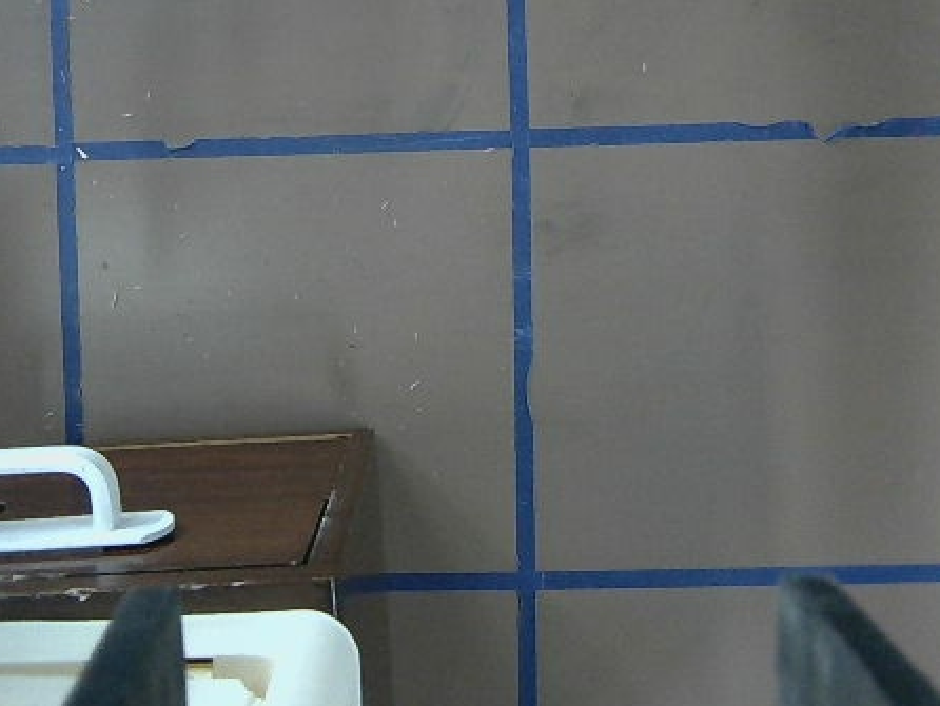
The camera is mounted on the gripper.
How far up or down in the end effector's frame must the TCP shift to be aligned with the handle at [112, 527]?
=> down 0.075 m
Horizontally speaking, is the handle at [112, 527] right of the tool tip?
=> no
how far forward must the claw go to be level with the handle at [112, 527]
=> approx. 0.218 m
